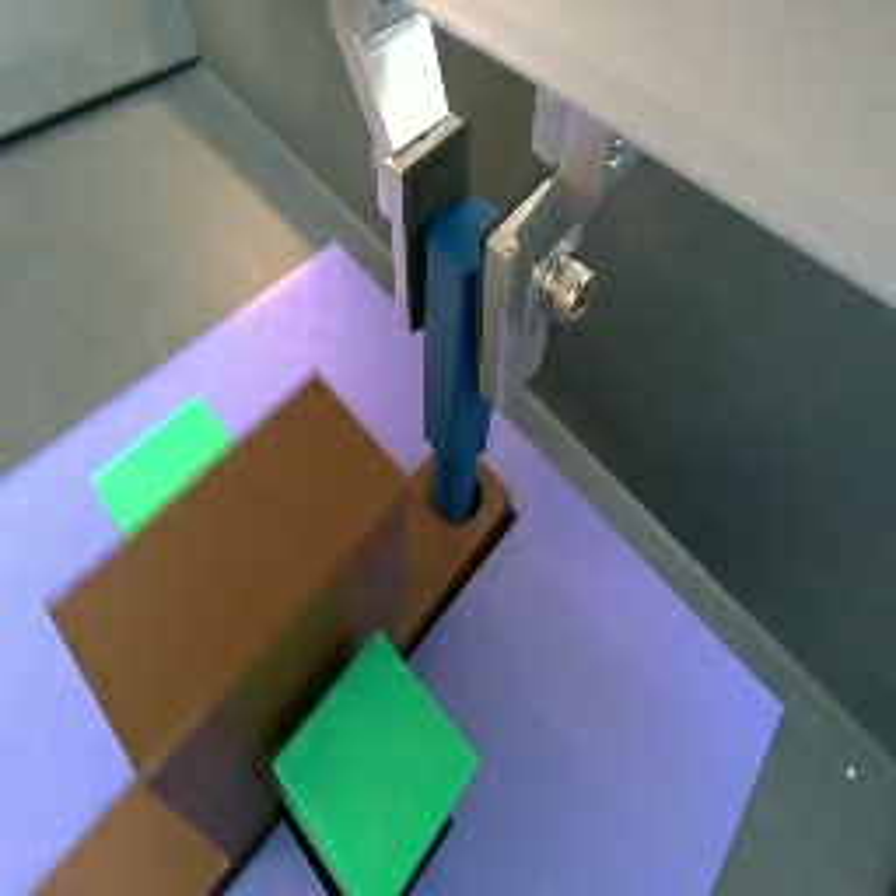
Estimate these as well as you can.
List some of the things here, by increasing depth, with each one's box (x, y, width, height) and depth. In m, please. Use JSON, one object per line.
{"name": "brown block", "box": [52, 382, 354, 479], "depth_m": 0.091}
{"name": "green block", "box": [273, 634, 207, 262], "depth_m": 0.110}
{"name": "green block", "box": [91, 396, 140, 143], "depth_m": 0.131}
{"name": "brown block", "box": [38, 784, 190, 112], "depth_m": 0.136}
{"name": "purple board", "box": [0, 245, 780, 651], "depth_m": 0.171}
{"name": "brown block", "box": [399, 462, 115, 189], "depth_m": 0.184}

